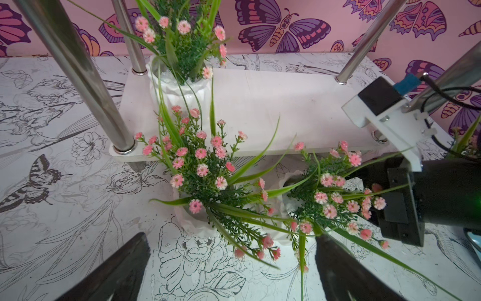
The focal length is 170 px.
[request] Would the hand remain short of the metal leg near (x=44, y=13) following a 40 millimetres forward move along its axis?
Options: No | Yes
[reply] Yes
[request] Lining up with the metal leg near (x=44, y=13) — what's the left/right and up/down move for the gripper?
Options: 123 millimetres left, 112 millimetres up | 123 millimetres right, 112 millimetres down | 123 millimetres right, 112 millimetres up | 123 millimetres left, 112 millimetres down
[reply] 123 millimetres left, 112 millimetres up
[request] you need to point at the white pot near (x=201, y=87) - up or down in your camera picture?
Options: down | up
[reply] up
[request] would 350 millimetres of forward travel leave the gripper short of the white pot near (x=201, y=87)
Options: Yes | No
[reply] No
[request] Left/right offset of the white pot near (x=201, y=87) with respect to the end effector?
Options: 40 millimetres right | 40 millimetres left
[reply] 40 millimetres left
